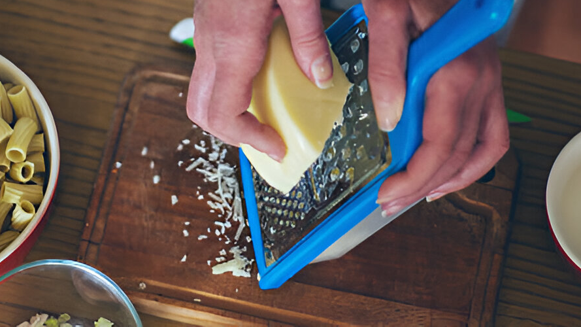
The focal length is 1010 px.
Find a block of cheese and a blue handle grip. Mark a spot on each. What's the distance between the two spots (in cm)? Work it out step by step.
Block of cheese: pixel (293, 112), depth: about 63.8 cm
Blue handle grip: pixel (446, 49), depth: about 58.6 cm
Difference across the image: about 9.6 cm
Depth difference = 63.8 - 58.6 = 5.2 cm
Total distance = sqrt(difference across the image^2 + depth difference^2) = sqrt(9.6^2 + 5.2^2) = 10.9 cm
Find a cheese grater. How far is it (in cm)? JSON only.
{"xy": [360, 140], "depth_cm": 68.4}
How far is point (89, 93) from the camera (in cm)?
80.9
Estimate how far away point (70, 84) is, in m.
0.810
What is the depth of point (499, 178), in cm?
80.0
